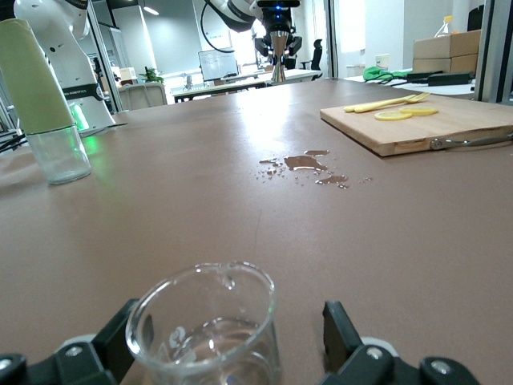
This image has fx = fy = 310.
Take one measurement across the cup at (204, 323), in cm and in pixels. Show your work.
Physical span ≈ 6.7 cm
Edge pixels: (127, 323), (273, 323)
Span in pixels = 273 - 127 = 146 px
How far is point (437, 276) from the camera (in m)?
0.18
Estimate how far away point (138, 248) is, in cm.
26.3
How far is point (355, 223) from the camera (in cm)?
24.9
